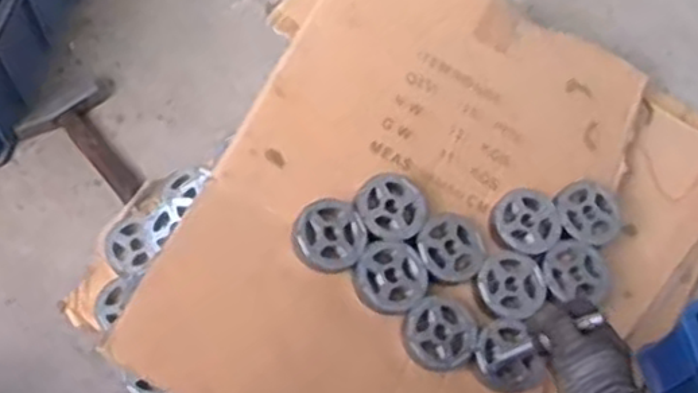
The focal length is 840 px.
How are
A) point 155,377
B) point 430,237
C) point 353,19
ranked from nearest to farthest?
1. point 155,377
2. point 430,237
3. point 353,19

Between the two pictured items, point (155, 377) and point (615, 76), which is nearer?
point (155, 377)

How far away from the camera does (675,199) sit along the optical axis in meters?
1.068

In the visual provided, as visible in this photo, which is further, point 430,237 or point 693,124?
point 693,124

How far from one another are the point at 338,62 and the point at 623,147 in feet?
1.230

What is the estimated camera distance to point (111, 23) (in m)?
1.163

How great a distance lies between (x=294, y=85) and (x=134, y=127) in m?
0.250

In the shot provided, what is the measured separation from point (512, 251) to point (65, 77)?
62.9cm

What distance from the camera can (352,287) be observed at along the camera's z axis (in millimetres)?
894

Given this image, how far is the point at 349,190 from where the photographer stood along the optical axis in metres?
0.942

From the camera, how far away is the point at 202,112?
43.86 inches

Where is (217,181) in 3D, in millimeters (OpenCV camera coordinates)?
(-142, -17, 903)

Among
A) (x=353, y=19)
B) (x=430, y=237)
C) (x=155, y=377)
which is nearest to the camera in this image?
(x=155, y=377)

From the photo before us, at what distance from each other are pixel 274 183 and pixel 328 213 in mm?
70

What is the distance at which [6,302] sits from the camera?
976 mm

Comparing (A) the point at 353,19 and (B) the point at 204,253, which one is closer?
(B) the point at 204,253

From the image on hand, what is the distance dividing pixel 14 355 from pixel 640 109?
0.836 m

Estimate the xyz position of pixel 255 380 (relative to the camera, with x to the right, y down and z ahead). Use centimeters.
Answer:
(-9.3, 18.2, 82.1)

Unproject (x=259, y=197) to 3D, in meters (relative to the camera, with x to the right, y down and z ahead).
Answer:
(-0.098, 0.001, 0.911)

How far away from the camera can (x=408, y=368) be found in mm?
884

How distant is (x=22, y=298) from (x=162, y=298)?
0.829 ft

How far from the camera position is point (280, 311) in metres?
0.863

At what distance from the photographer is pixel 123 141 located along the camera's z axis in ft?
3.546
